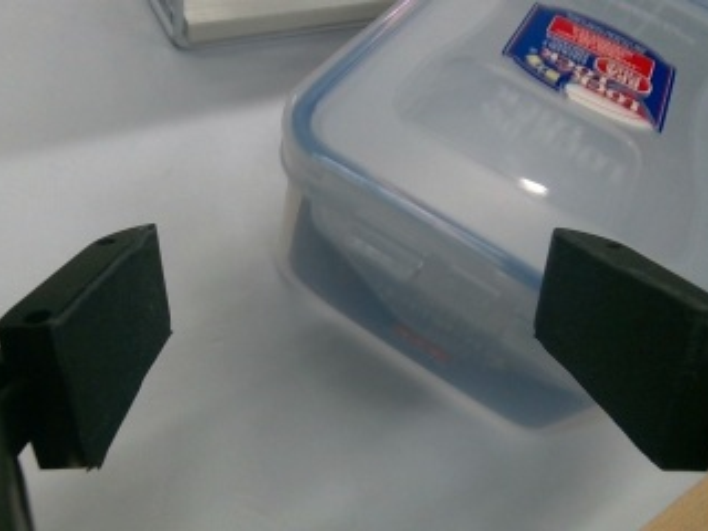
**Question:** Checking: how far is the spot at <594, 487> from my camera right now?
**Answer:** It's roughly 6.2 inches from the lens.

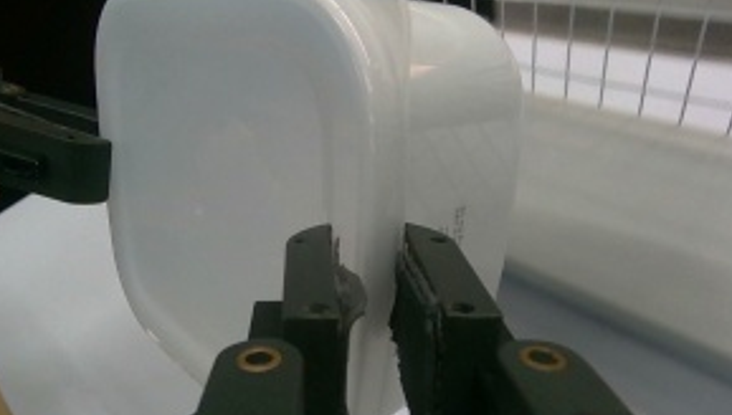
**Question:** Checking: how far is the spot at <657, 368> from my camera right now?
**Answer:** It's roughly 10.3 inches from the lens.

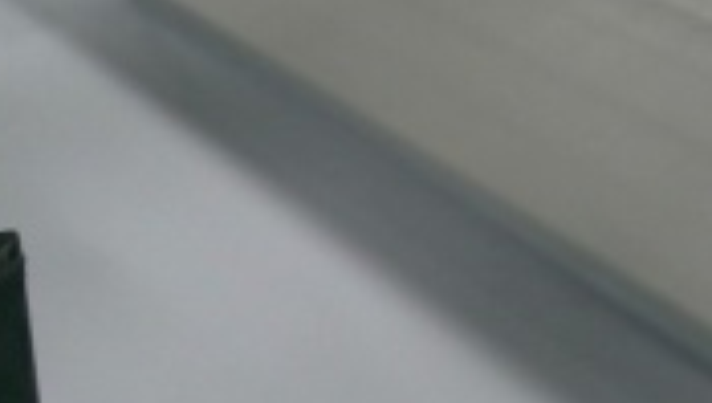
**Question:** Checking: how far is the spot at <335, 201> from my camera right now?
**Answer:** It's roughly 12.5 inches from the lens.

